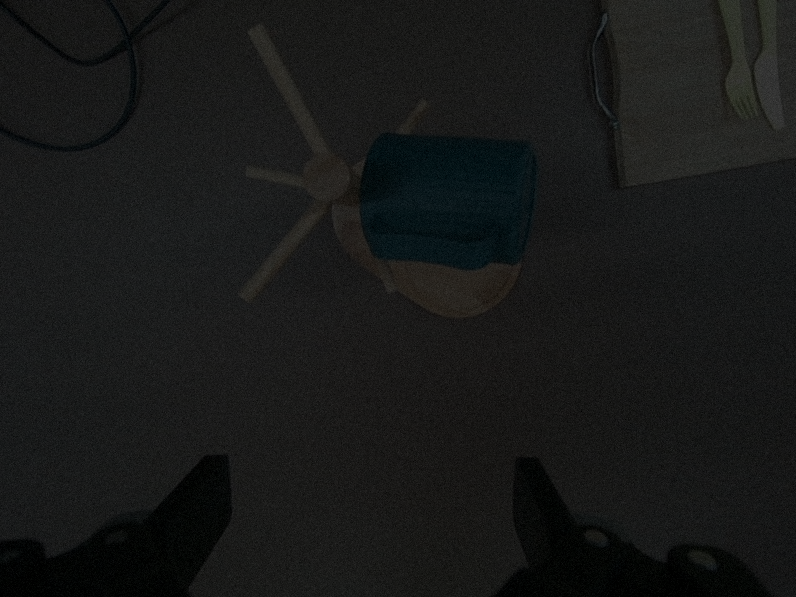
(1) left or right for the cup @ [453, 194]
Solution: right
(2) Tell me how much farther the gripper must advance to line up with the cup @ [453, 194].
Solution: 12.6 cm
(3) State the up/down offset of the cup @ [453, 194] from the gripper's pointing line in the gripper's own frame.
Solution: up 11.5 cm
